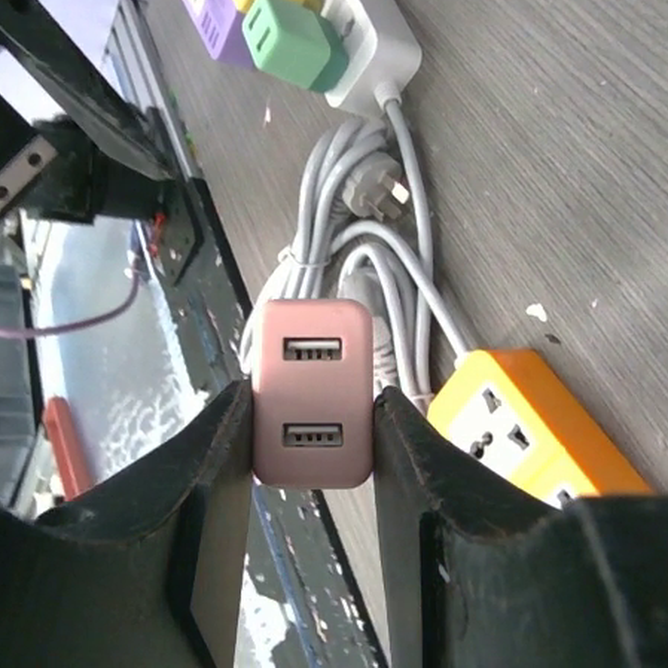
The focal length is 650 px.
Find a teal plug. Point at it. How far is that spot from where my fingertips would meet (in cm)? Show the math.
Where the fingertips would meet: pixel (312, 397), depth ~ 14.9 cm
Teal plug: pixel (292, 36), depth ~ 31.9 cm
Ahead = object depth - fingertip depth = 31.9 - 14.9 = 17.0 cm
Right of the fingertips ~ -1.3 cm
Down from the fingertips ~ -15.9 cm
Straight-line distance = sqrt(ahead**2 + right**2 + down**2) = sqrt(17.0**2 + (-1.3)**2 + (-15.9)**2) = 23.3 cm
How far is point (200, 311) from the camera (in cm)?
55.4
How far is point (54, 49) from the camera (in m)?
0.23
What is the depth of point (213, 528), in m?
0.08
